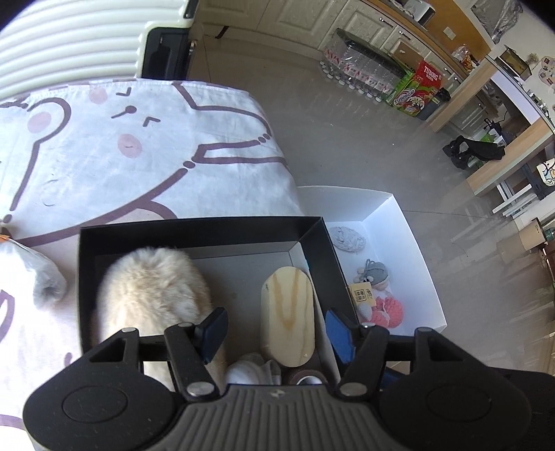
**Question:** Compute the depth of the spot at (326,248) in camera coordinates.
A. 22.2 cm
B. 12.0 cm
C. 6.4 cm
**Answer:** A. 22.2 cm

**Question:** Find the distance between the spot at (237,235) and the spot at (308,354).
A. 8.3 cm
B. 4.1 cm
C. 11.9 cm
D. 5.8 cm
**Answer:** C. 11.9 cm

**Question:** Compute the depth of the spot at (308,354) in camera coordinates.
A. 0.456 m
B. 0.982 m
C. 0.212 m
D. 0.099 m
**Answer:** C. 0.212 m

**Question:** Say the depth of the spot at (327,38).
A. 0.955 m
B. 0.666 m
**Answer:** A. 0.955 m

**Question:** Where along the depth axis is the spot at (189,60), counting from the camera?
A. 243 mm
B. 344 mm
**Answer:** B. 344 mm

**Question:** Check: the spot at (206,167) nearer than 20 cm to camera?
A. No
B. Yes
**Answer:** A. No

